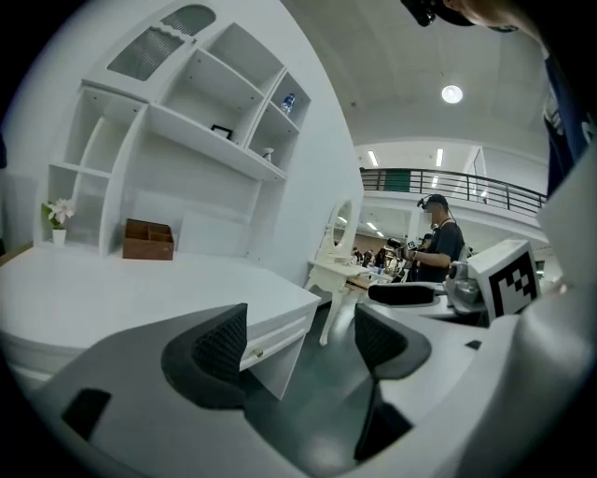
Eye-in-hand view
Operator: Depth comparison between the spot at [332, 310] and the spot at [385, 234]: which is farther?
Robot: That would be the spot at [385, 234].
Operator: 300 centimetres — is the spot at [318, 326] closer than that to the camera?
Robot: Yep.
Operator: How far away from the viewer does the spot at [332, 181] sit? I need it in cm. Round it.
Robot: Around 150 centimetres.
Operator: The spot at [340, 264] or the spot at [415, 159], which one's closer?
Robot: It's the spot at [340, 264].
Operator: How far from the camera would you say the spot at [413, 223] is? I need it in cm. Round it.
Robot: 317 centimetres from the camera.
